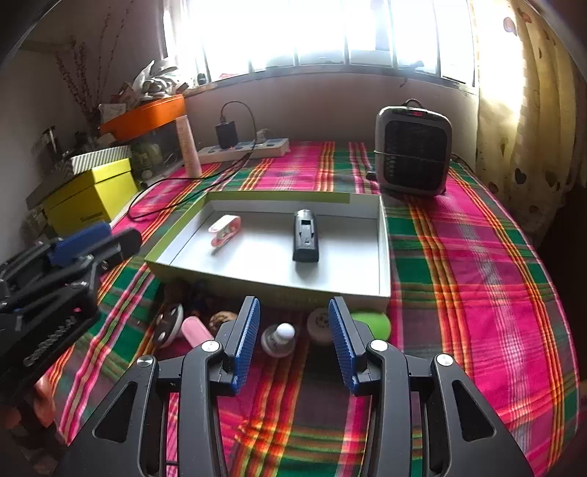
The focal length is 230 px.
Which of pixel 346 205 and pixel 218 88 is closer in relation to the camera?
pixel 346 205

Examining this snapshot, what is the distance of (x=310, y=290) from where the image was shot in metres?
0.16

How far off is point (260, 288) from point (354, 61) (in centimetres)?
64.0

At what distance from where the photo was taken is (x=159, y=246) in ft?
0.75

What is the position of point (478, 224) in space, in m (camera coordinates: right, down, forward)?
(0.274, -0.032, 0.246)

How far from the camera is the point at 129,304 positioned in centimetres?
21.0

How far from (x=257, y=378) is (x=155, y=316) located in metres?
0.13

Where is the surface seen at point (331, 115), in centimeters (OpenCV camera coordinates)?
(11.0, -36.6, 54.8)

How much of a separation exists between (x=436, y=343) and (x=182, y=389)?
0.597ft

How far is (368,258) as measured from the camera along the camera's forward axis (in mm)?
225

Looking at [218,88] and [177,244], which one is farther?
[218,88]

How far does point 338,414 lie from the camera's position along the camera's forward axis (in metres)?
0.12

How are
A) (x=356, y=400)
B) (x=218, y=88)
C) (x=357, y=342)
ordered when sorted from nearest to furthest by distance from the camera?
(x=357, y=342) < (x=356, y=400) < (x=218, y=88)

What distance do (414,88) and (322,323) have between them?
2.144 feet

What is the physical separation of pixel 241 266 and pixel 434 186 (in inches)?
11.45

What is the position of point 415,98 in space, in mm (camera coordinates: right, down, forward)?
(346, -412, 461)

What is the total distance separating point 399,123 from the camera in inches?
9.91

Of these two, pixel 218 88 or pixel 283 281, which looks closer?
pixel 283 281

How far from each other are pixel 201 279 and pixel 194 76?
0.71 meters

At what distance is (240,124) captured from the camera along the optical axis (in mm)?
605

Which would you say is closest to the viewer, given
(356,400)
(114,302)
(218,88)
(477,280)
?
(356,400)

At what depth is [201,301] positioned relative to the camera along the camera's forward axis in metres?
0.19

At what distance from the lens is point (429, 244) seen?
0.23m
